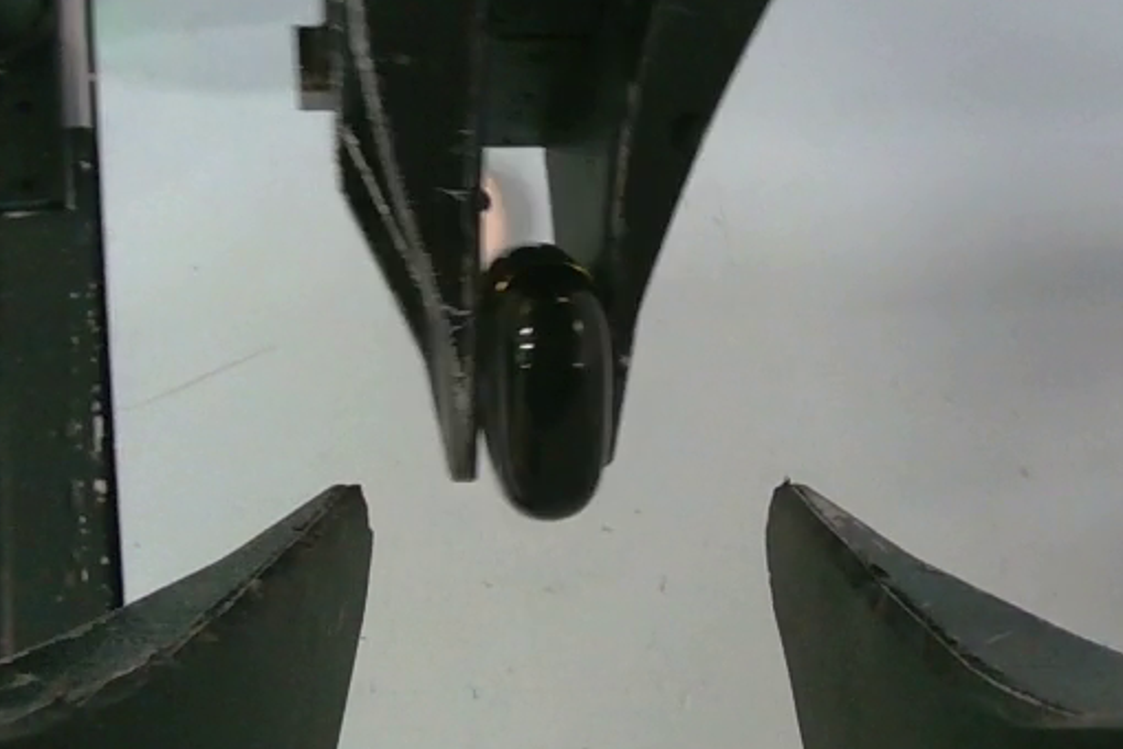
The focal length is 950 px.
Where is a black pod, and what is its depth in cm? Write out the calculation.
Location: (547, 366)
Edge pixels: (539, 245), (550, 518)
Size in pixels = sqrt((550 - 539)^2 + (518 - 245)^2) = 273 px
Actual size ≈ 5.3 cm
Distance from the camera = focal length * actual size / size in pixels = 950 * 5.3 / 273 = 18.4 cm
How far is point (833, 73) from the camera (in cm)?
54.5
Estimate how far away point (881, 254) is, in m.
0.52
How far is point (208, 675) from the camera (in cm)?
8.3
